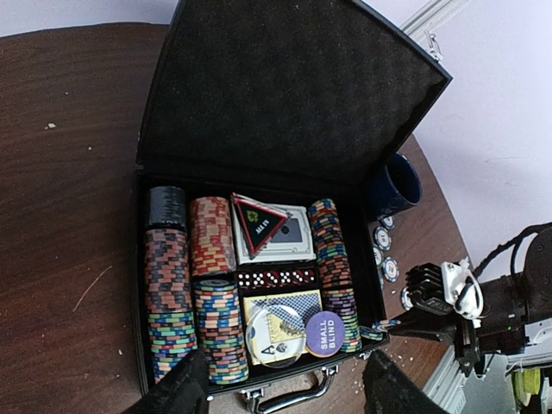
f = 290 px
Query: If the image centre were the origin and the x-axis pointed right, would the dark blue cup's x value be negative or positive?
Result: positive
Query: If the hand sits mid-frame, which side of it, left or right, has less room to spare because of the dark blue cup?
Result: right
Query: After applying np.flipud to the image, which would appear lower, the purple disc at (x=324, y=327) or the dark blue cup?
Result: the dark blue cup
